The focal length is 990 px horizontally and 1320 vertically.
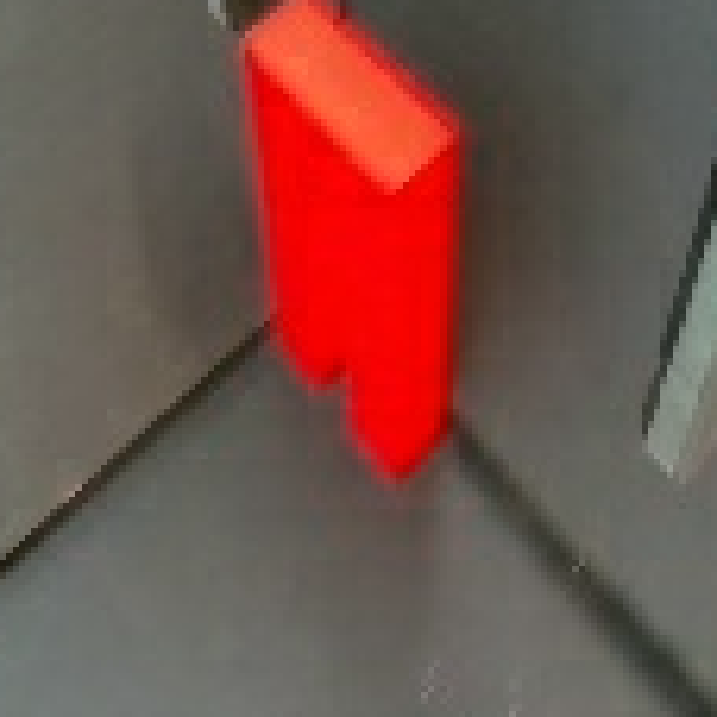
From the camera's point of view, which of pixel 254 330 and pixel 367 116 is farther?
pixel 254 330

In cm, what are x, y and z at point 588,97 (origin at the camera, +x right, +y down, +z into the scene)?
(7.1, -6.0, 30.1)

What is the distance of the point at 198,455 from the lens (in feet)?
1.084

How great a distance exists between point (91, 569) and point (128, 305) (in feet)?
0.211

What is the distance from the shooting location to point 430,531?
0.313 m

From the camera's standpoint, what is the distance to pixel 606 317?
29.4 centimetres

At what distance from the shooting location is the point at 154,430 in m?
0.335

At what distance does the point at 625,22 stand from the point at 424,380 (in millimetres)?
102

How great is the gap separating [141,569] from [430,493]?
9.3 cm

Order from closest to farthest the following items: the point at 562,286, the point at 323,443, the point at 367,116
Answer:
1. the point at 367,116
2. the point at 562,286
3. the point at 323,443

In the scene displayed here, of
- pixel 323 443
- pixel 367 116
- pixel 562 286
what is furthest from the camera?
pixel 323 443

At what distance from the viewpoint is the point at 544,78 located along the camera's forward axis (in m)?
0.309

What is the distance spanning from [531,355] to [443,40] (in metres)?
0.087

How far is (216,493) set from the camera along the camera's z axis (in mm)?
323

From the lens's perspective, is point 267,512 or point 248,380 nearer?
point 267,512

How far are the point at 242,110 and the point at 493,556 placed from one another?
141mm

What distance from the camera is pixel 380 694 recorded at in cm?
28.9

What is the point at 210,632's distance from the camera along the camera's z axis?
0.300 metres

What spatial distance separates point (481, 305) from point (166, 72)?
11.8cm

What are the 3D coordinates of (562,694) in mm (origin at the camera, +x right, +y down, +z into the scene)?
(60, 74, 286)

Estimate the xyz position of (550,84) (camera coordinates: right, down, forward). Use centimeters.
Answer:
(6.0, -6.4, 30.8)

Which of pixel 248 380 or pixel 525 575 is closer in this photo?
pixel 525 575

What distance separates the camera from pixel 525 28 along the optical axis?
0.314 meters
